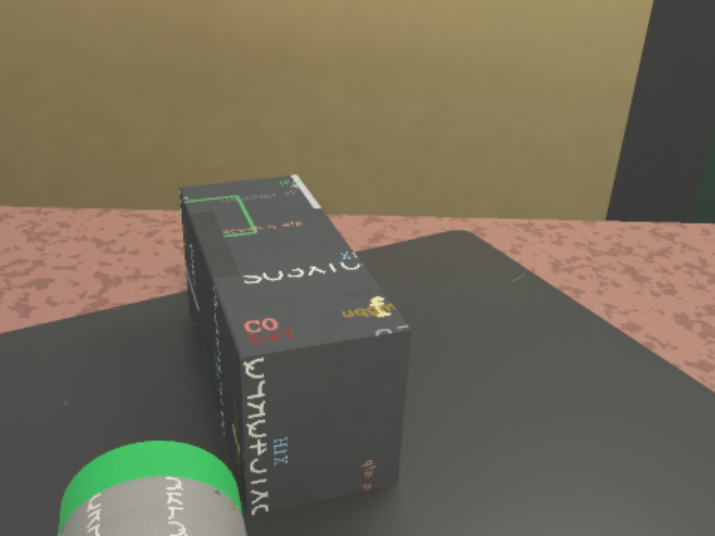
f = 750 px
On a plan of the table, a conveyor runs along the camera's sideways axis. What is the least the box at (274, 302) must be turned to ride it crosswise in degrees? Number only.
21

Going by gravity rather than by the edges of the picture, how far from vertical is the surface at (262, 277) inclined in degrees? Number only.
90

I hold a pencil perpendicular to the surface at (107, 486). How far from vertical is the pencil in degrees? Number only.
22

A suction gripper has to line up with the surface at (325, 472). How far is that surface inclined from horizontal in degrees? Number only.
90

